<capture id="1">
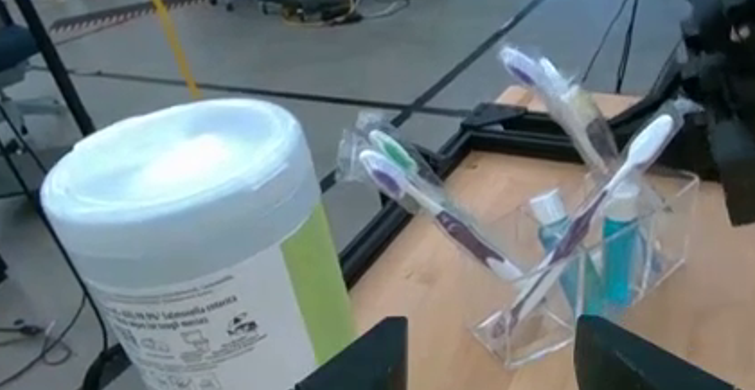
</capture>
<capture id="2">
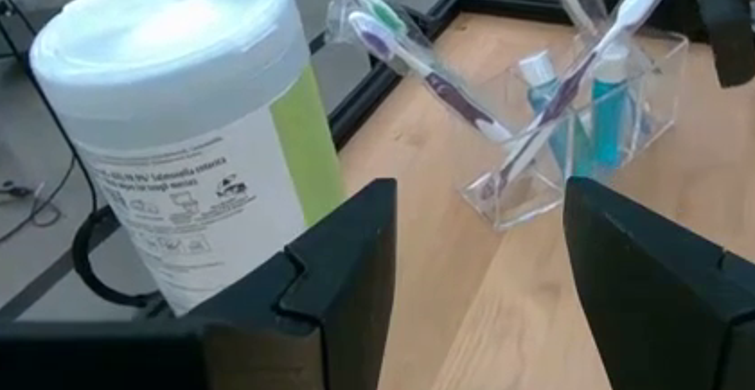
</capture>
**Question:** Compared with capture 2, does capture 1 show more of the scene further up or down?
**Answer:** Up.

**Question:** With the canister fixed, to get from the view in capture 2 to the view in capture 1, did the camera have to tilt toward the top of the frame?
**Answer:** Yes.

